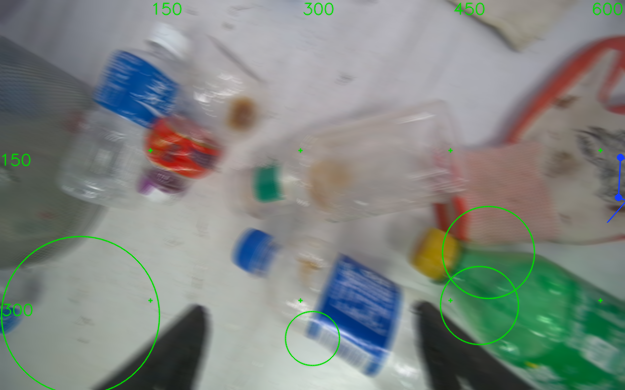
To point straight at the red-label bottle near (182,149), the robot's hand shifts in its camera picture up.
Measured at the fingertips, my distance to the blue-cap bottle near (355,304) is 4.7 cm.
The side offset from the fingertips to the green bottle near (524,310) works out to 11.6 cm right.
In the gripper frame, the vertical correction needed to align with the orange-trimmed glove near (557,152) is 4.0 cm up.
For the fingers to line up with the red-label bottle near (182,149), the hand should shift 10.1 cm left.
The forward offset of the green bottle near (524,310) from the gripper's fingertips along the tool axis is 1.4 cm.
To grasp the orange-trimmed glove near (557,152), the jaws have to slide right.
